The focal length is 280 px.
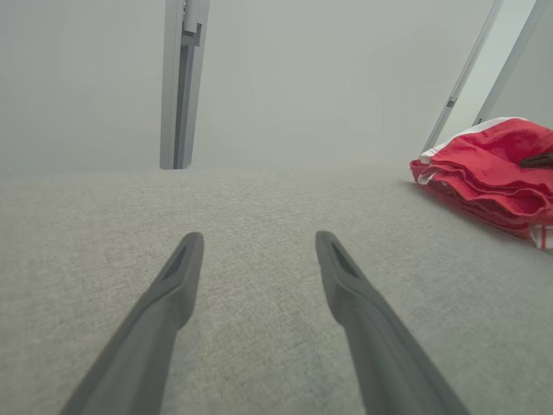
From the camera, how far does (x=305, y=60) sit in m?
0.618

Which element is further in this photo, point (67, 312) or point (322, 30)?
point (322, 30)

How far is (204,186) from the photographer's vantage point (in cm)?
24.4

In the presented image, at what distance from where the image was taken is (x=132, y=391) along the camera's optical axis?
56mm

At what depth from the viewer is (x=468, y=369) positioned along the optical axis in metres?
0.135

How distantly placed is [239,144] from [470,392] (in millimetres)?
581

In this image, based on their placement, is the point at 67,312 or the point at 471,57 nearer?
the point at 67,312

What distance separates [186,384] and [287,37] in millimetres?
624

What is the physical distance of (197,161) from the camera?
598 millimetres

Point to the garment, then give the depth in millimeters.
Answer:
(494, 172), 320 millimeters

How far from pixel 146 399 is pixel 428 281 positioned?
180mm

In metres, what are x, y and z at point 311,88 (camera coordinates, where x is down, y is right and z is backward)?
(-0.279, 0.083, -0.668)

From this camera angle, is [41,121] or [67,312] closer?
[67,312]

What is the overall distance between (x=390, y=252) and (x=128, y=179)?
214 mm

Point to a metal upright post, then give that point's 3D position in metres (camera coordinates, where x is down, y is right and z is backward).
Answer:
[181, 87], at (-0.219, -0.173, -0.506)

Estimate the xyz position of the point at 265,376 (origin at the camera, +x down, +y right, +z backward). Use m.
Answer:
(0.063, -0.004, -0.108)

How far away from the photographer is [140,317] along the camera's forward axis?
2.68 inches

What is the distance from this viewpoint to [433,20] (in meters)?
0.780

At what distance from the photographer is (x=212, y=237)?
175mm
